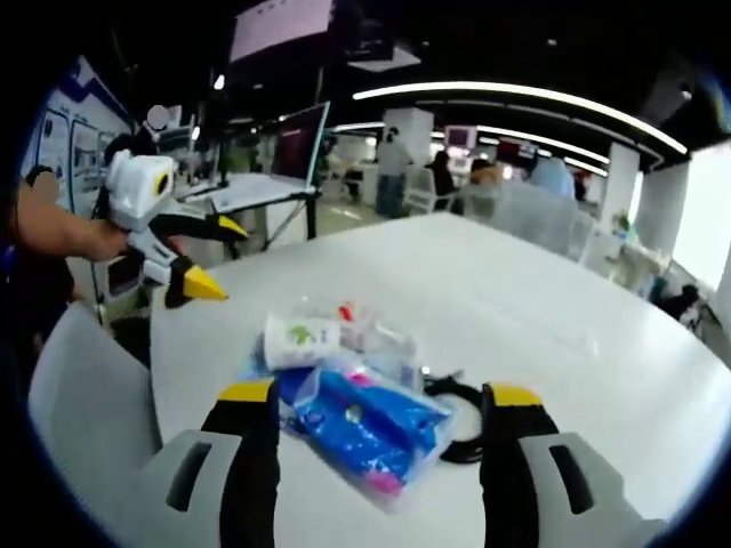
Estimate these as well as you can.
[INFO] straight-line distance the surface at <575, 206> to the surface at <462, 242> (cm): 73.4
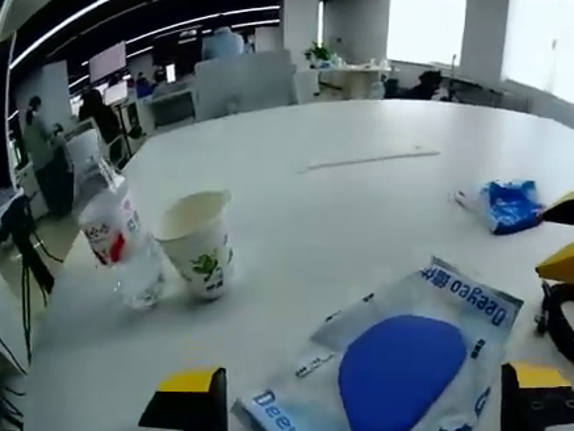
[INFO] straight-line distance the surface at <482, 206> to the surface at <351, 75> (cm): 414.2
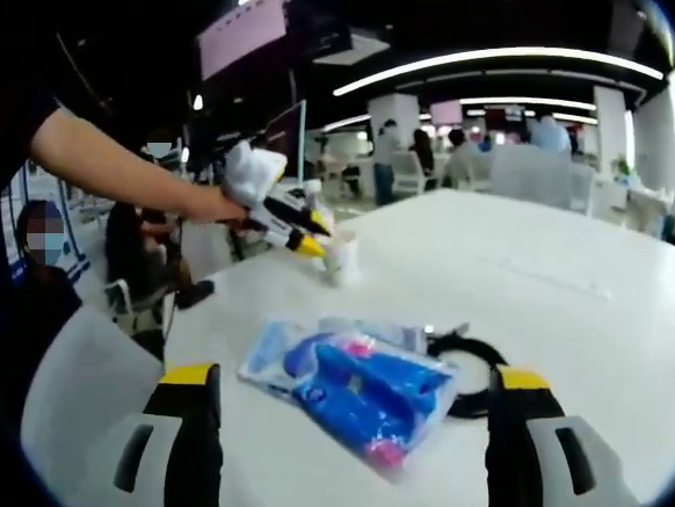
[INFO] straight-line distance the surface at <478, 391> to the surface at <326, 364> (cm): 15.9
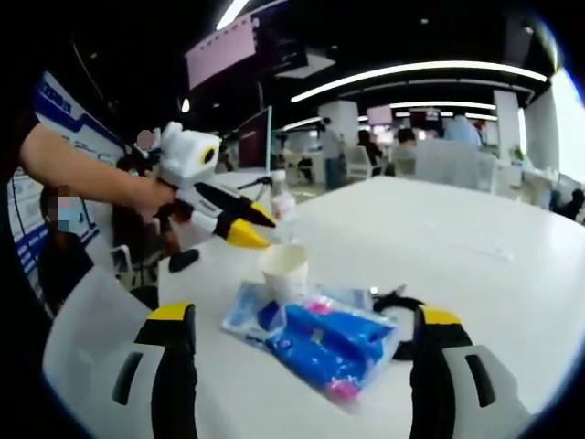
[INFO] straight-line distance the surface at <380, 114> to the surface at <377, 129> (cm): 29.3
